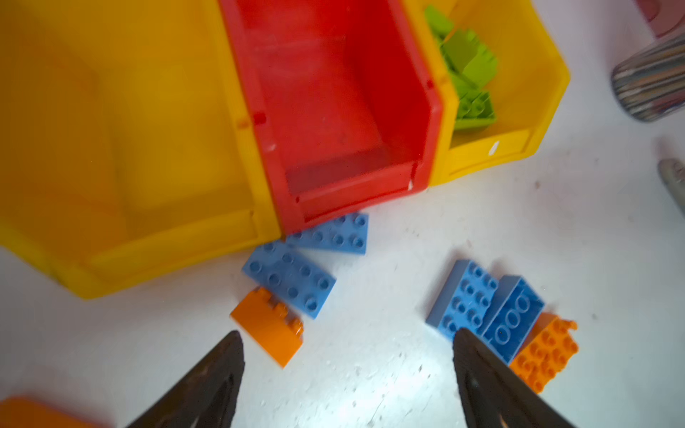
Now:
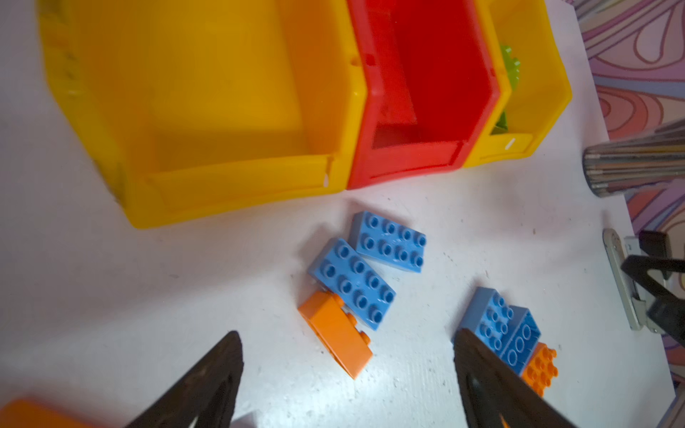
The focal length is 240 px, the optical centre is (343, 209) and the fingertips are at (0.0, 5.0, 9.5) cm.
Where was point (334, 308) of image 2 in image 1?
[255, 301]
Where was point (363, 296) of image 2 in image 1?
[293, 286]
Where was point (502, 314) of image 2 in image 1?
[483, 285]
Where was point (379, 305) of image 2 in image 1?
[316, 293]
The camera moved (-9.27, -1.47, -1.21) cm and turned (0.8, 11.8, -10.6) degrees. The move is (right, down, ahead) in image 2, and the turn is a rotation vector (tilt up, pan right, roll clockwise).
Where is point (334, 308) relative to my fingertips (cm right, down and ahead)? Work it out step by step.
In image 1: (255, 301)
Lens distortion: small
Corrected for the turn = (255, 301) rotated by (-0.8, -11.8, 10.6) degrees = (174, 291)
Shift in x = 174 - 334 = -160 px
Pixels from centre = 174 - 343 = -169 px
Depth = (focal length · move right - pixels from centre · move ahead) / shift = (240 · (-9.27) - (-169) · (-1.21)) / (-160) = (-2224.8 - 204.49) / (-160) = -2429.29 / (-160) = 15.2 cm
Right of the camera ≈ -0.6 cm
Down from the camera ≈ 5.8 cm
From the fingertips = (right, down, depth) - fingertips = (-0.6, 5.8, 15.2) - (0.0, 5.0, 9.5) = (-0.6, 0.8, 5.7) cm
Between the fingers? no
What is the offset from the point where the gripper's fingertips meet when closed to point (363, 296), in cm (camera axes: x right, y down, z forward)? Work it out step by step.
In image 1: (293, 286)
Lens distortion: small
Corrected for the turn = (293, 286) rotated by (-0.8, -11.8, 10.6) degrees = (223, 279)
Shift in x = 223 - 363 = -140 px
Pixels from centre = 223 - 343 = -120 px
Depth = (focal length · move right - pixels from centre · move ahead) / shift = (240 · (-9.27) - (-120) · (-1.21)) / (-140) = (-2224.8 - 145.2) / (-140) = -2370 / (-140) = 16.9 cm
Right of the camera ≈ 1.4 cm
Down from the camera ≈ 5.7 cm
From the fingertips = (right, down, depth) - fingertips = (1.4, 5.7, 16.9) - (0.0, 5.0, 9.5) = (1.4, 0.7, 7.4) cm
Between the fingers? no
